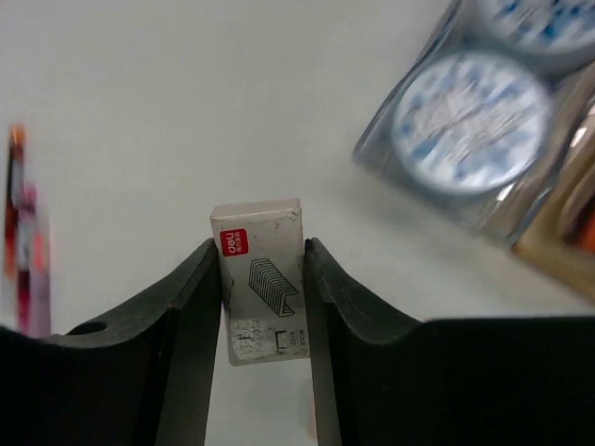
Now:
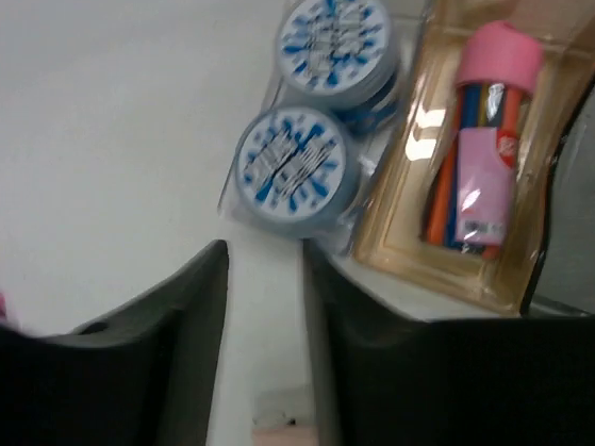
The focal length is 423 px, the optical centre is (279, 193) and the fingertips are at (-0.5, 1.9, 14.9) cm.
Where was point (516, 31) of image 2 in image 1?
out of view
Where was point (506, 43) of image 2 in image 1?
out of view
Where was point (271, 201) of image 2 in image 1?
[432, 162]
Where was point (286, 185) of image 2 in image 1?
[456, 148]
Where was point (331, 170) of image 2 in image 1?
[521, 144]
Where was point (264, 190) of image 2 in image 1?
[425, 146]
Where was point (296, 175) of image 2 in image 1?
[472, 138]
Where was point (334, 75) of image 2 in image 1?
[552, 30]
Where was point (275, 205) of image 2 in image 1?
[436, 168]
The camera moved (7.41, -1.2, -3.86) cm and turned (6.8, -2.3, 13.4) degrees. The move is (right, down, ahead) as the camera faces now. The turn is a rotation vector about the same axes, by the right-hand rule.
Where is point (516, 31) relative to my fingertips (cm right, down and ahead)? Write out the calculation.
Match in image 1: out of view, so can't triangulate
Depth by eye ≈ 22.1 cm
Right of the camera ≈ 12.6 cm
Down from the camera ≈ -8.6 cm
Offset = (right, down, depth) − fingertips = (12.6, -8.6, 22.1) − (-0.5, 1.9, 14.9) = (13.1, -10.5, 7.2) cm
Between the fingers? no
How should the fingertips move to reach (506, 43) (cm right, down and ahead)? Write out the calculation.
Match in image 1: out of view, so can't triangulate
Depth by eye ≈ 22.0 cm
Right of the camera = (x − centre x) × depth ÷ focal length = (506 − 279) × 22.0 ÷ 423 = 11.8 cm
Down from the camera = (y − centre y) × depth ÷ focal length = (43 − 193) × 22.0 ÷ 423 = -7.8 cm
Offset = (right, down, depth) − fingertips = (11.8, -7.8, 22.0) − (-0.5, 1.9, 14.9) = (12.3, -9.7, 7.1) cm
Between the fingers? no
